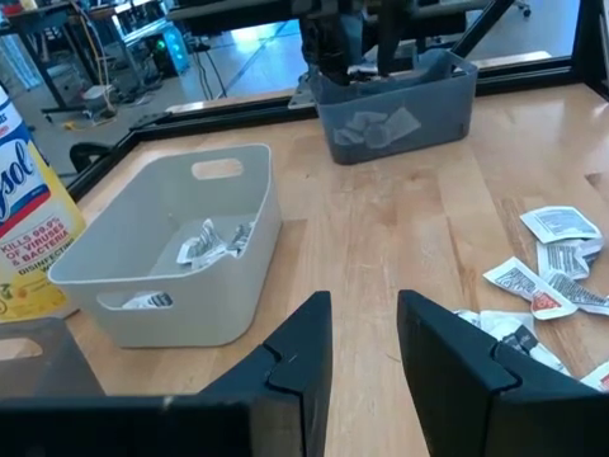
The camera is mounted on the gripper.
As far as I can tell, the grey bin at (402,107) is 478 millimetres from the camera.
The range from the camera to point (519,64) is 626 millimetres.
The estimated distance from the grey bin at (402,107) to point (305,126) is 205 millimetres.
Weighing point (305,126) against point (489,243) for camera distance, the nearer is point (489,243).
Point (118,161) sits 684 millimetres from the camera.
Point (144,301) and point (146,60) sit about 4875 millimetres from each other.
